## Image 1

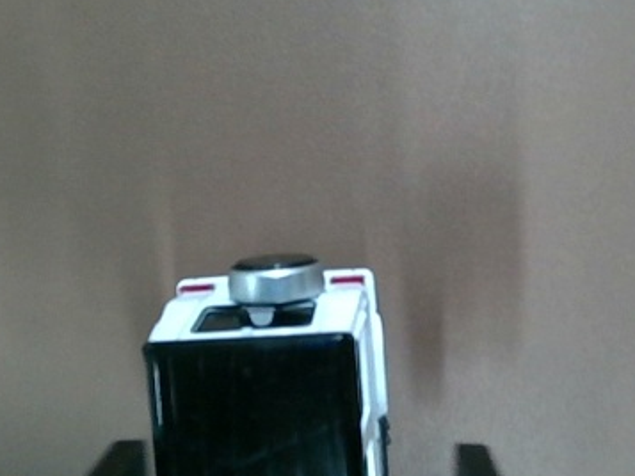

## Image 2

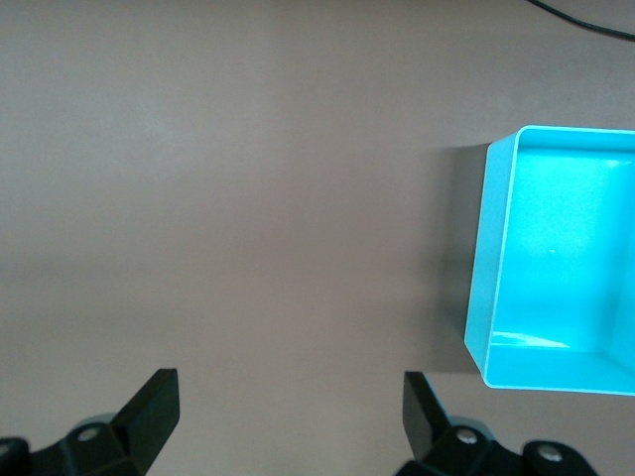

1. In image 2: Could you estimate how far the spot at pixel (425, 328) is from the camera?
57.2 cm
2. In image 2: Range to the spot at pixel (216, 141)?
53.9 cm
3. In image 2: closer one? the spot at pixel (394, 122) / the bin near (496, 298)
the bin near (496, 298)
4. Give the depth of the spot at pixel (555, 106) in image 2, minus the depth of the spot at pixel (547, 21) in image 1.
34.9 cm
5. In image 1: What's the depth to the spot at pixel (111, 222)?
18.8 cm
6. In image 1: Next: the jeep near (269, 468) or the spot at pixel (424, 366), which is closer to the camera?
the jeep near (269, 468)
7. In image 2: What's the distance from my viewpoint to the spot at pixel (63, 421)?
61.0 cm
